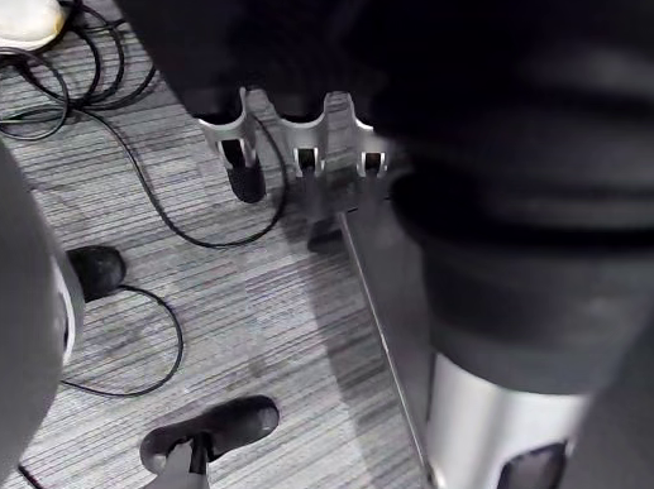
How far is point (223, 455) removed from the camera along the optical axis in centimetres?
55.4

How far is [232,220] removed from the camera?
596 millimetres

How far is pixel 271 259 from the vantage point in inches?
24.15

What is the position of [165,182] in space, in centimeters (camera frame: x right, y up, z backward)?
(-22.7, 8.6, -56.6)

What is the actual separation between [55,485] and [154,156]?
458 mm

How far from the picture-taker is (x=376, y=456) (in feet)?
2.174

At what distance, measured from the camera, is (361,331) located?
66.1 cm

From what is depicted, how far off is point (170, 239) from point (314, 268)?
0.719ft

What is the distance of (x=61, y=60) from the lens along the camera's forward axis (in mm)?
531

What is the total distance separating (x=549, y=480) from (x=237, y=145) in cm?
14.4

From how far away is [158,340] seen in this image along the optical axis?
556 millimetres

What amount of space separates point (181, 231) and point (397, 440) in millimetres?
519

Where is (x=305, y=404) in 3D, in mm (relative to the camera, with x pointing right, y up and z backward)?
(-35, -267, -623)

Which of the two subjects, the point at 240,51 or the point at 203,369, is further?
the point at 203,369

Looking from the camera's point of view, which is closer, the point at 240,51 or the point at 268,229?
the point at 240,51

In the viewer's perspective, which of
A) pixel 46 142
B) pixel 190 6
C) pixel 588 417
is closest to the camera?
pixel 190 6

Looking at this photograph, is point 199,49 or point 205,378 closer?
point 199,49

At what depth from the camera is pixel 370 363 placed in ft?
2.181

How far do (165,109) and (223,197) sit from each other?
14.2cm

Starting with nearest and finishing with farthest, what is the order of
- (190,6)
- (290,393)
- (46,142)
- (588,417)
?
(190,6)
(588,417)
(46,142)
(290,393)

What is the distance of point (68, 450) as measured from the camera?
1.695 ft

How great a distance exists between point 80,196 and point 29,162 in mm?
66

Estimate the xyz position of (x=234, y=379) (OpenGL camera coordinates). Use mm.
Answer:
(-140, -209, -588)
